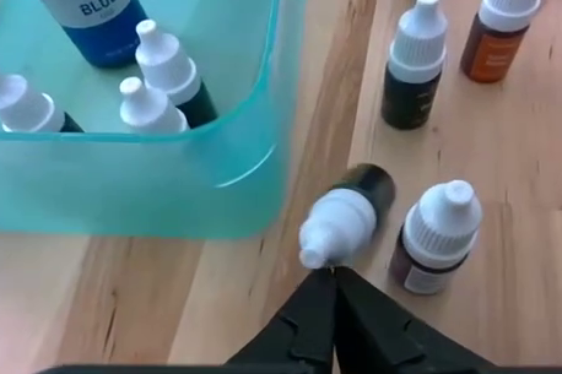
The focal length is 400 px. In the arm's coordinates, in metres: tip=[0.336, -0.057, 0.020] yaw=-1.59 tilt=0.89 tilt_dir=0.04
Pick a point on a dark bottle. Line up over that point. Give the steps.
Dark bottle: pixel (345, 215)
Where the gripper would land: (338, 287)
Error right in the image ~ 0.003 m
Error up in the image ~ 0.014 m
Image right, in the arm's axes = (cos(yaw), sin(yaw)) = (cos(-1.59), sin(-1.59)) = (-0.019, -1.000)
Image up, in the arm's axes = (-sin(yaw), cos(yaw)) = (1.000, -0.019)
Move = error right * image right + error up * image up = 0.003 * (-0.019, -1.000) + 0.014 * (1.000, -0.019) = (0.014, -0.003) m
Target = tip + move = (0.336, -0.057) + (0.014, -0.003) = (0.350, -0.060) m
Distance to move = sqrt(0.014**2 + (-0.003)**2) = 0.014 m
Lined up before the move (within 0.02 m)? 0.014 < 0.02, so yes
